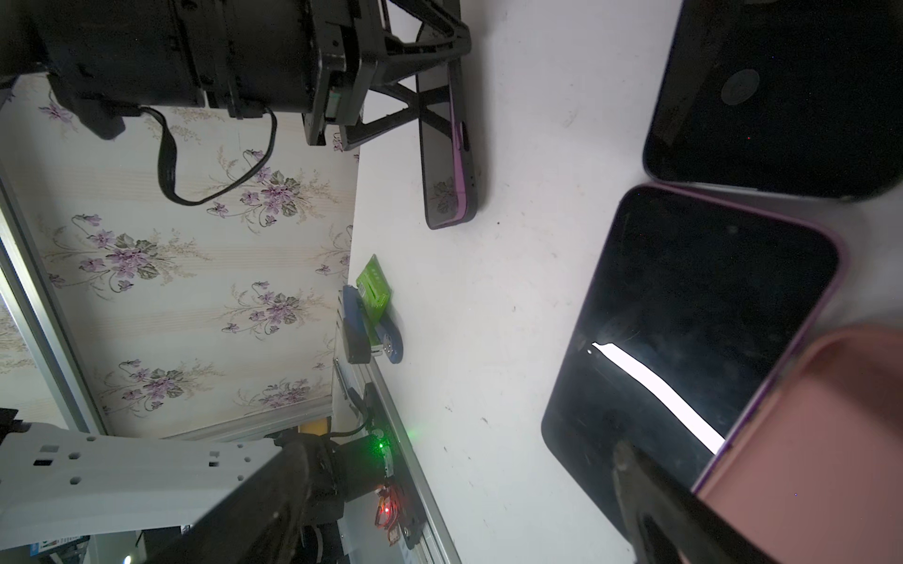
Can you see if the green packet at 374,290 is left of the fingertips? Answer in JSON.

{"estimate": true}

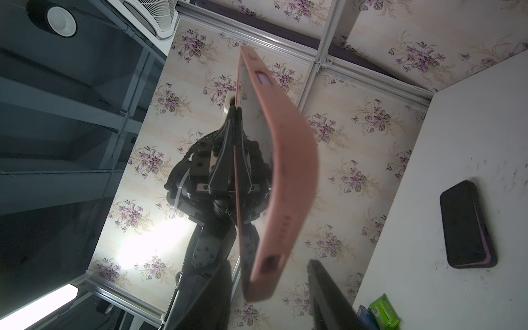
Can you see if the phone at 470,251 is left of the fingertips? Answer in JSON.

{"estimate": false}

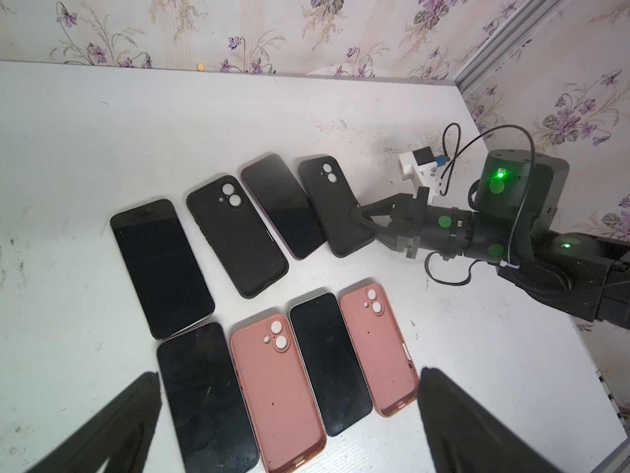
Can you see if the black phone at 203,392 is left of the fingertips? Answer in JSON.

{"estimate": true}

